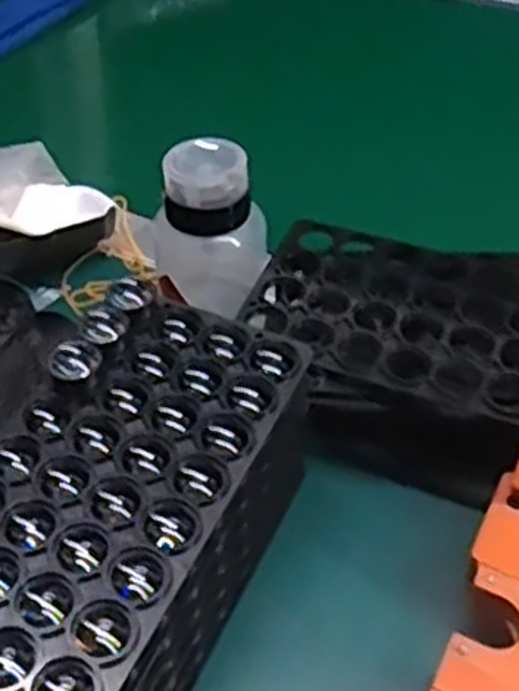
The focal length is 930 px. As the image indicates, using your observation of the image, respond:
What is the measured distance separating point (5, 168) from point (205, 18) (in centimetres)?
47.2

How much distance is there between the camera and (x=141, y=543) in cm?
34.7

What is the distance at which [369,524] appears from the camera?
44.6cm

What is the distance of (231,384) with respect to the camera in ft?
1.306

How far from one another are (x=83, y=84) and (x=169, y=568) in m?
0.746

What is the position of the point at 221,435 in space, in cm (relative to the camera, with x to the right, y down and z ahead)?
(-1.6, 3.7, 38.0)

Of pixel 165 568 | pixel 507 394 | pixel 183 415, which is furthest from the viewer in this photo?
pixel 507 394

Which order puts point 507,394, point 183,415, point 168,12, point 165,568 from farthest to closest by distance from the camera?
point 168,12 > point 507,394 > point 183,415 > point 165,568

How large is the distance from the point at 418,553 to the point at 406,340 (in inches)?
3.90

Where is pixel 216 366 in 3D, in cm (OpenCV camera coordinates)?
(-1.9, 0.9, 40.3)

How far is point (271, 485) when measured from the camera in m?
0.426

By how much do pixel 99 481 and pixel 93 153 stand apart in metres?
0.737

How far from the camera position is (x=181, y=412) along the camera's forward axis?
0.388 meters

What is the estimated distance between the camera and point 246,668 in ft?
1.325

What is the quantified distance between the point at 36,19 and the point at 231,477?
0.583 meters

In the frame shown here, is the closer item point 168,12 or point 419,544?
point 419,544

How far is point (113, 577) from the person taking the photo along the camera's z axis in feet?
1.099

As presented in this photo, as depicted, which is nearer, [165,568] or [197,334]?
[165,568]

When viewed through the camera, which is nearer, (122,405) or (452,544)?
(122,405)

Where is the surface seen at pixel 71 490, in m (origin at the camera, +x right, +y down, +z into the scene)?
(-0.074, 0.057, 0.360)

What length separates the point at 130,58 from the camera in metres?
0.971

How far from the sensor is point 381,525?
17.54 inches

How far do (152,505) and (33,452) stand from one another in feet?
0.179
